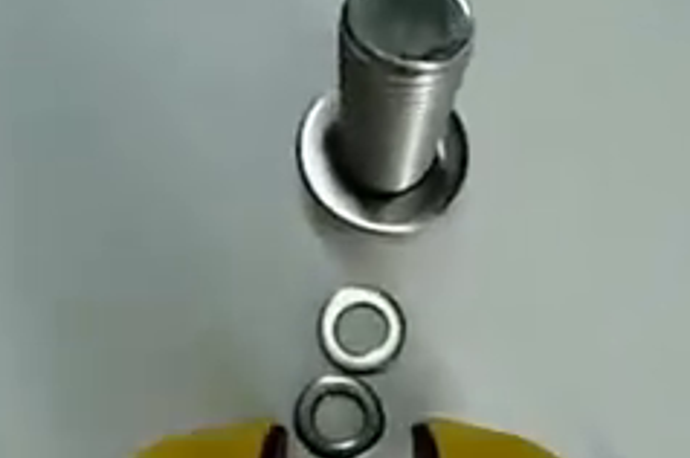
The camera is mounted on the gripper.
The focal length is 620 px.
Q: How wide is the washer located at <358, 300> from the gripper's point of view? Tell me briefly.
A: 1.8 cm or so.
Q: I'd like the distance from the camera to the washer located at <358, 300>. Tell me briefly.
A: Around 13.0 cm.
